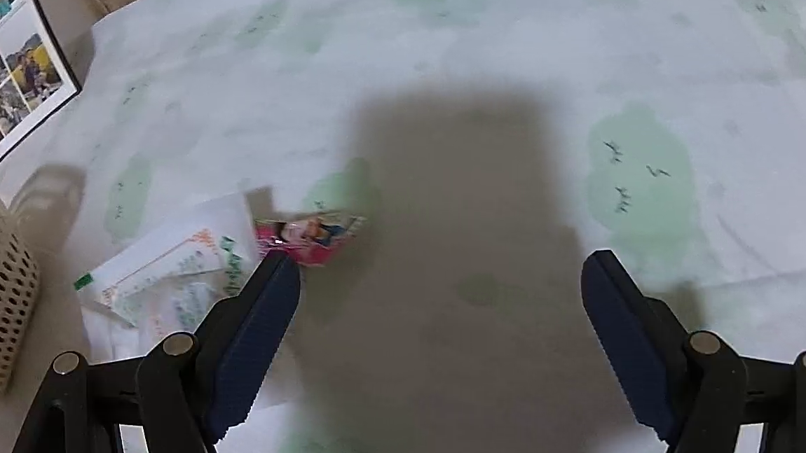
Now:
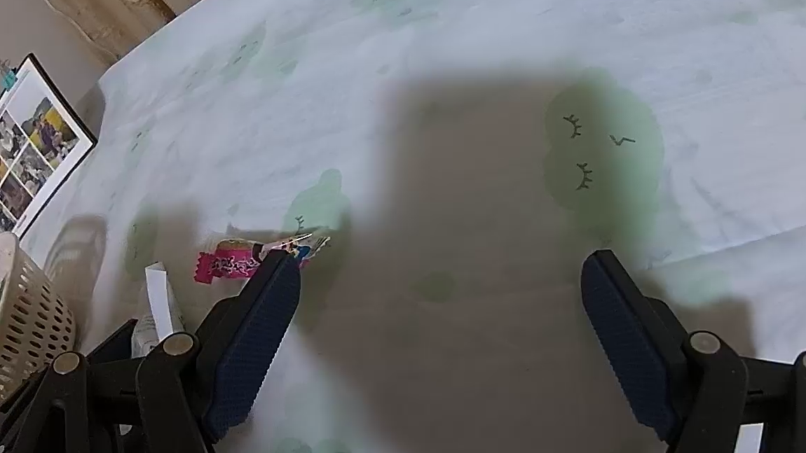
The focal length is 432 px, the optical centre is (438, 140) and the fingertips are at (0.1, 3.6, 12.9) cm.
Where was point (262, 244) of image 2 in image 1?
[283, 222]
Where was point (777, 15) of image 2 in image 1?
[798, 81]
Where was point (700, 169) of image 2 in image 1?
[726, 207]
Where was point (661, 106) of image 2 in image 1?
[694, 146]
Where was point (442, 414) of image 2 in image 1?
[469, 417]
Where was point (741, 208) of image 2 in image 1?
[759, 246]
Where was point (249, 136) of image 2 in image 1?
[266, 110]
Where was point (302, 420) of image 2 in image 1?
[311, 417]
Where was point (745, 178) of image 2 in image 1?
[763, 221]
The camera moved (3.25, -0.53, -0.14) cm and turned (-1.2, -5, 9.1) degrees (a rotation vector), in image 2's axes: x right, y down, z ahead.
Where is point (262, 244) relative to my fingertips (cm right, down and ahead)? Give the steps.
In image 1: (283, 222)
Lens distortion: too large to triangulate
Depth ≈ 17.5 cm
Right of the camera ≈ -7.7 cm
Down from the camera ≈ 4.6 cm
Offset = (right, down, depth) − fingertips = (-7.7, 4.6, 17.5) − (0.1, 3.6, 12.9) = (-7.8, 1.0, 4.6) cm
Between the fingers? no
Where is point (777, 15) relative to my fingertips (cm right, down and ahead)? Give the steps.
In image 1: (798, 81)
Lens distortion: too large to triangulate
Depth ≈ 14.2 cm
Right of the camera ≈ 15.1 cm
Down from the camera ≈ -5.6 cm
Offset = (right, down, depth) − fingertips = (15.1, -5.6, 14.2) − (0.1, 3.6, 12.9) = (15.0, -9.2, 1.3) cm
Between the fingers? no
